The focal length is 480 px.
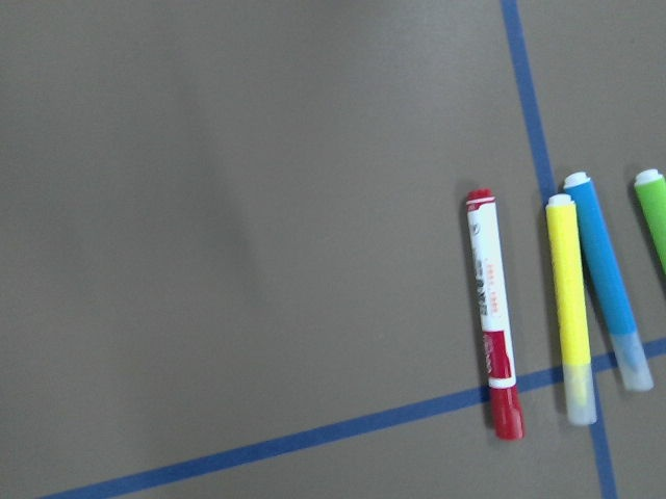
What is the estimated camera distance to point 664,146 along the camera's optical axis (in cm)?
28.9

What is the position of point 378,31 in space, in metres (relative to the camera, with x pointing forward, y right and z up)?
(0.275, 0.026, 0.125)

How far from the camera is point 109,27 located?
0.866ft

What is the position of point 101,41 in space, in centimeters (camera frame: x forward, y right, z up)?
(26.4, -12.7, 11.6)

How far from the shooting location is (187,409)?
271 mm

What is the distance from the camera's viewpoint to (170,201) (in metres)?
0.273

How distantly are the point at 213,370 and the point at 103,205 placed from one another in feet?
0.365

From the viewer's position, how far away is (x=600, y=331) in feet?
0.944

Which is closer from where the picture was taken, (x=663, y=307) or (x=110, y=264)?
(x=110, y=264)

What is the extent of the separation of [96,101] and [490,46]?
225mm

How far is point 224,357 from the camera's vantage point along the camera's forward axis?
273 millimetres

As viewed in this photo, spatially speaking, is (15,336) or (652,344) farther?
(652,344)

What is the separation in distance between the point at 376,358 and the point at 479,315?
65mm

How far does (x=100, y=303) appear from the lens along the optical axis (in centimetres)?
27.0

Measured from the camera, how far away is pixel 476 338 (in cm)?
28.2

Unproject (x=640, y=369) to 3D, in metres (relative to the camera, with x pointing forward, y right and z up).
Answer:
(0.282, 0.181, -0.069)

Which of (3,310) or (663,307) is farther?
(663,307)

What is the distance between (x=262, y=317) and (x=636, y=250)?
22.5 cm

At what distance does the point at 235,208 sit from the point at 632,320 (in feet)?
0.772

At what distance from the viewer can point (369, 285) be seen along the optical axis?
0.908 ft

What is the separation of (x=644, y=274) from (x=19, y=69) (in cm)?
37.7
